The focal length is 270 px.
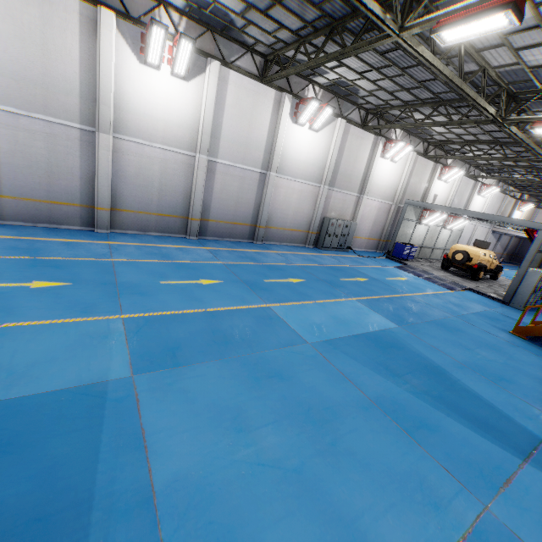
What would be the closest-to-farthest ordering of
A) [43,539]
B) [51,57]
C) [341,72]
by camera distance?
[43,539] < [51,57] < [341,72]

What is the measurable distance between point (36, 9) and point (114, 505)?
1386 cm

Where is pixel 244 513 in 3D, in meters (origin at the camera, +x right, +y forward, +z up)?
(-0.31, 3.10, -2.78)

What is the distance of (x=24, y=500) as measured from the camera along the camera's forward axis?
280 centimetres

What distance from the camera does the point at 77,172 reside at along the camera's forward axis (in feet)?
35.7

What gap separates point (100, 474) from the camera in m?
3.16

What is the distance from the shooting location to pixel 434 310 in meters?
11.5

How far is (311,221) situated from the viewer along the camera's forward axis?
1809 centimetres

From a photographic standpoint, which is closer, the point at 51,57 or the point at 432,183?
the point at 51,57

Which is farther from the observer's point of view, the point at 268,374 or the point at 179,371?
the point at 268,374

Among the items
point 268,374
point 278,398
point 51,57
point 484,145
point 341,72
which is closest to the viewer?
point 278,398

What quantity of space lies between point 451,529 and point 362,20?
1279 centimetres

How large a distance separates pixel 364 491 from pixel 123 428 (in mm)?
3392

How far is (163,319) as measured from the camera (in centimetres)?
648

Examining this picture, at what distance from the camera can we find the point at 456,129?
1728 cm

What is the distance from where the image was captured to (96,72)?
32.8ft

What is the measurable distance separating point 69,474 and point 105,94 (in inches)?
480

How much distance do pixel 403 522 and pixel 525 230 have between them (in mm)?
19123

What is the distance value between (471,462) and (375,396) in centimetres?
167

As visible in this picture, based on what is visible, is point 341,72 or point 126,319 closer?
point 126,319

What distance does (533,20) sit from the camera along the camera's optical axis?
739 cm

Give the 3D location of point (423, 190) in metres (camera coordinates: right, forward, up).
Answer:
(13.14, 23.30, 6.88)

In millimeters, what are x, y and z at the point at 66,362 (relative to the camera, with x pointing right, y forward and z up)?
(-3502, 4641, -1559)
